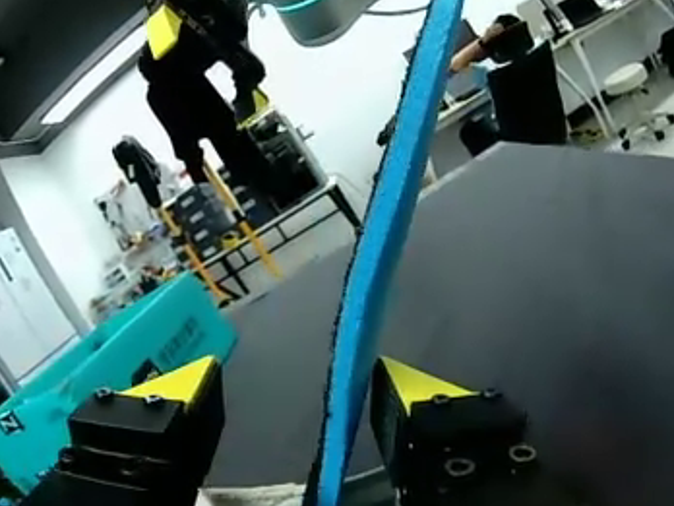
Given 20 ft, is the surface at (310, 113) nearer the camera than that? Yep.
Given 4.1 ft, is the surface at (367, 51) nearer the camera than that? Nope.
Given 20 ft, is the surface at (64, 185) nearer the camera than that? Yep.
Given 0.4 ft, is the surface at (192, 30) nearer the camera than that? Nope.
